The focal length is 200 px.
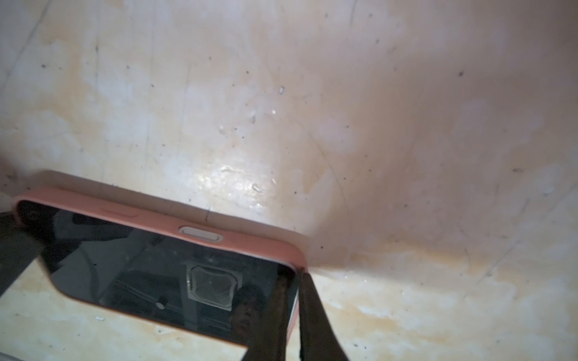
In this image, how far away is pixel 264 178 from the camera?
0.274 feet

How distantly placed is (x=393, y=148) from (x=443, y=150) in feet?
0.06

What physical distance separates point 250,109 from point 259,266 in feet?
0.22

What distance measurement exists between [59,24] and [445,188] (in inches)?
5.86

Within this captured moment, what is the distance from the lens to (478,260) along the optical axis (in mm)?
86

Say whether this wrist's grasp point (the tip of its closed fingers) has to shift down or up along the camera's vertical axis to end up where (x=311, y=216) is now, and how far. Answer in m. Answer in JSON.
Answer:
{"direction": "up", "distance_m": 0.034}

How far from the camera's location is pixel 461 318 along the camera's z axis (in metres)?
0.10

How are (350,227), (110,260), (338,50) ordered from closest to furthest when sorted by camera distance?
(338,50)
(350,227)
(110,260)

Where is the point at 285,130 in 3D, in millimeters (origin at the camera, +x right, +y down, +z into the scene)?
(-3, -16, 75)

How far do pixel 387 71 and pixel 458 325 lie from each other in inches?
4.77

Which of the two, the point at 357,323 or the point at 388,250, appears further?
the point at 357,323

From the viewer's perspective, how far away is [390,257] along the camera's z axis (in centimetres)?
9.1

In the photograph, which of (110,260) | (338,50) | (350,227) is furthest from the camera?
(110,260)

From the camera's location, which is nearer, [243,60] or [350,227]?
[243,60]

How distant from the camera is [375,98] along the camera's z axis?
0.07 metres

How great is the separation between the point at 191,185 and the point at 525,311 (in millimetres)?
162

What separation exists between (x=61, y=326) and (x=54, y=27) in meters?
0.21

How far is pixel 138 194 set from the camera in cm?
9.6

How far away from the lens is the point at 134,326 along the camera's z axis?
5.67 inches

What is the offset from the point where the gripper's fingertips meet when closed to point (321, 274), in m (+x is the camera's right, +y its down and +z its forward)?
(0.015, -0.005, 0.006)

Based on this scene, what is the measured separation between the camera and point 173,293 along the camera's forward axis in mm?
113

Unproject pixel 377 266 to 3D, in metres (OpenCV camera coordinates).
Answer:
(0.040, 0.039, 0.094)

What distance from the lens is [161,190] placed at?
9.3cm

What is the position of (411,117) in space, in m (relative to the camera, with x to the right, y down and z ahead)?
(0.040, -0.018, 0.068)

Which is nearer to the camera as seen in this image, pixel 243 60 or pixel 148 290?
pixel 243 60

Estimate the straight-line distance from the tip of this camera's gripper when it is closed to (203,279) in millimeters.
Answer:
46

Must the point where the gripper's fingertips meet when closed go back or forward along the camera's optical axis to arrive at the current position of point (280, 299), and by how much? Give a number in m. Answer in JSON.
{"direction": "back", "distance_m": 0.018}
